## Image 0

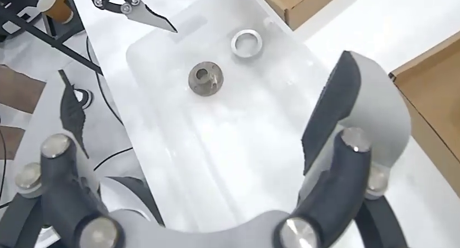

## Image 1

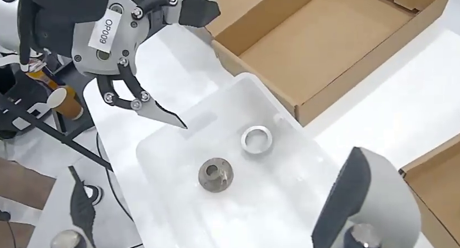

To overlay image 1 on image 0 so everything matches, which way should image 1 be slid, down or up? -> up
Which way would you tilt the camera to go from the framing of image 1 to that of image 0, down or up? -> down
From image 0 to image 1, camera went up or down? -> up
